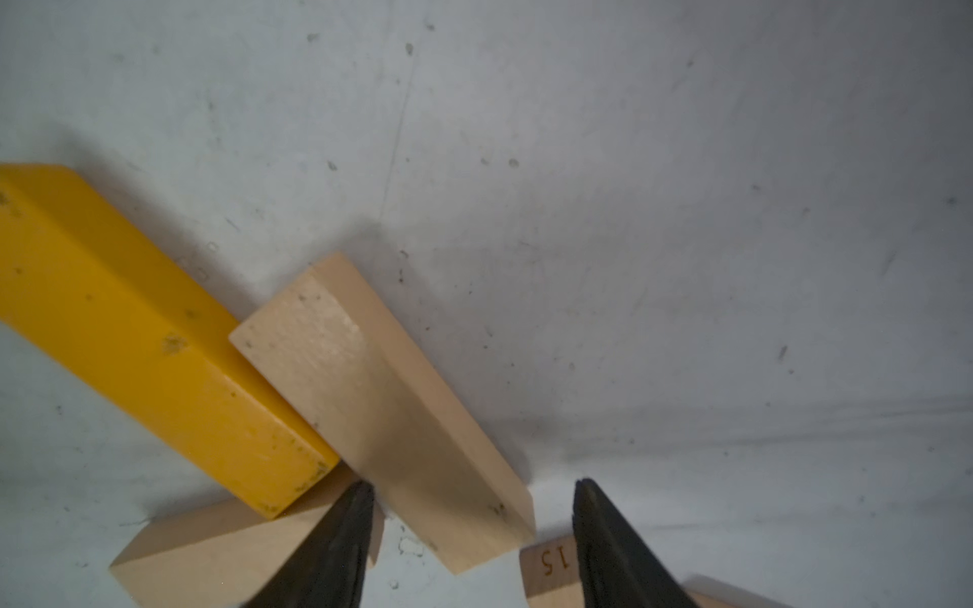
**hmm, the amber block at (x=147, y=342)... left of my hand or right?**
left

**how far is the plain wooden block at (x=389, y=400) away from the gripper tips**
1.5 in

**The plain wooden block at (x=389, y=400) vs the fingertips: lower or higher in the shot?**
higher

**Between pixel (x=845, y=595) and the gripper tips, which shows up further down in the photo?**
pixel (x=845, y=595)

